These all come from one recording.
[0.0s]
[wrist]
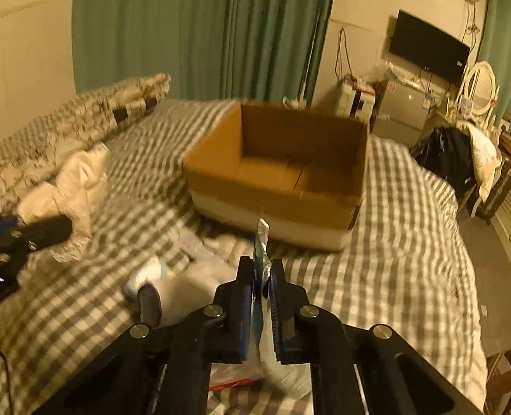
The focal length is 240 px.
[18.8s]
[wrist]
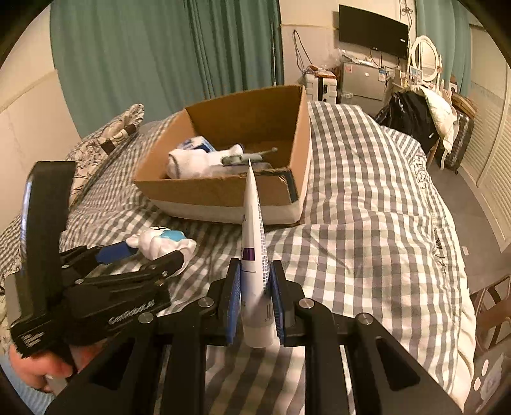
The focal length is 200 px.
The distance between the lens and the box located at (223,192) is 196 millimetres.
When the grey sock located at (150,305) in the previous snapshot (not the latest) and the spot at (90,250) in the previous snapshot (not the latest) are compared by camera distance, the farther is the spot at (90,250) in the previous snapshot (not the latest).
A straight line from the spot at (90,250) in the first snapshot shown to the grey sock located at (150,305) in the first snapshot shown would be 132 millimetres long.
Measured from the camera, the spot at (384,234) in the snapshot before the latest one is 299 millimetres away.
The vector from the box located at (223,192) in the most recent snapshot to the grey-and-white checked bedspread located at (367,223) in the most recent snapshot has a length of 150 millimetres.
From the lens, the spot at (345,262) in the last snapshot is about 170 millimetres away.
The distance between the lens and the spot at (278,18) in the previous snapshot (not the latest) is 1611 millimetres.
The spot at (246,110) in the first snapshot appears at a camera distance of 386 millimetres.
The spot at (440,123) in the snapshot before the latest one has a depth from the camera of 1412 millimetres.
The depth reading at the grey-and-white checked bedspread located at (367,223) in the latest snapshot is 177 millimetres.
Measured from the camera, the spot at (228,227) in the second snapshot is 260 millimetres away.
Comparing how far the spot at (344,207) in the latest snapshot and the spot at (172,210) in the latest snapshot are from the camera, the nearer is the spot at (344,207) in the latest snapshot.
